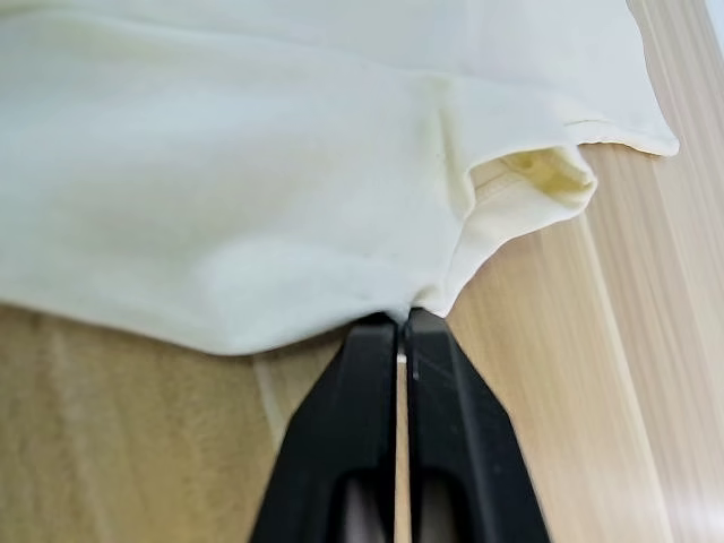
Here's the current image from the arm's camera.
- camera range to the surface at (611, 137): 0.199 meters
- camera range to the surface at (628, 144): 0.211 meters
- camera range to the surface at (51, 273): 0.082 meters
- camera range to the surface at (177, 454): 0.081 meters
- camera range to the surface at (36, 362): 0.076 meters
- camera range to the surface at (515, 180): 0.142 meters
